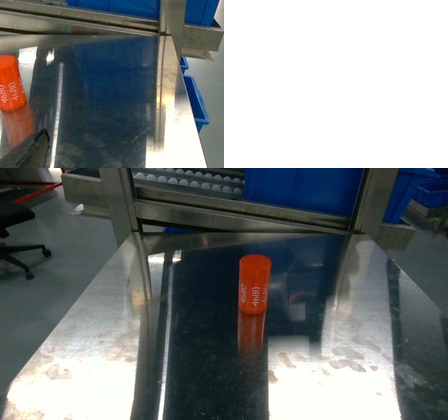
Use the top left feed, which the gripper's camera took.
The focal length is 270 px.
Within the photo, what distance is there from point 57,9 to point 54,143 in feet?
1.605

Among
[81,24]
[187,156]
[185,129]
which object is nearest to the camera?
[187,156]

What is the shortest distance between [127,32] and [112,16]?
0.065 m

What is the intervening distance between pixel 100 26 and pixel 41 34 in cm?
17.3

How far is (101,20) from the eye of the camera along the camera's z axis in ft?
2.540

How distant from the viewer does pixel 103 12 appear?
0.768 meters

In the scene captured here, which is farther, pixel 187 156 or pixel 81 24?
pixel 81 24

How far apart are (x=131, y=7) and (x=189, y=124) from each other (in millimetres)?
487

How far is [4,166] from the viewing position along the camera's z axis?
0.083 metres

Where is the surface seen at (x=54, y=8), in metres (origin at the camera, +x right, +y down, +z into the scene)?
(-0.163, -0.216, 0.770)

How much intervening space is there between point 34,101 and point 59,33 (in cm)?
34.4

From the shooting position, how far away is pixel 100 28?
2.460 ft

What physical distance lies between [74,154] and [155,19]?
52.8cm

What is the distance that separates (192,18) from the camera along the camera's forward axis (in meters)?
0.783

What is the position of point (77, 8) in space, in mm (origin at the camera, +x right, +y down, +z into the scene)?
(-100, -221, 777)

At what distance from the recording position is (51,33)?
0.775 metres

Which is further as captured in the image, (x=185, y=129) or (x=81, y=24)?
(x=81, y=24)

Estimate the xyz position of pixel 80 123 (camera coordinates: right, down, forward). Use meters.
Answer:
(-0.049, 0.062, 0.427)

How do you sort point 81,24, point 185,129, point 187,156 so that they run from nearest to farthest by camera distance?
point 187,156
point 185,129
point 81,24

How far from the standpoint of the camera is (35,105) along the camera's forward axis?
0.469 metres

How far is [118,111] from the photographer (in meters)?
0.450

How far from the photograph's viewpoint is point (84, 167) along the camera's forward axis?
35.0 centimetres
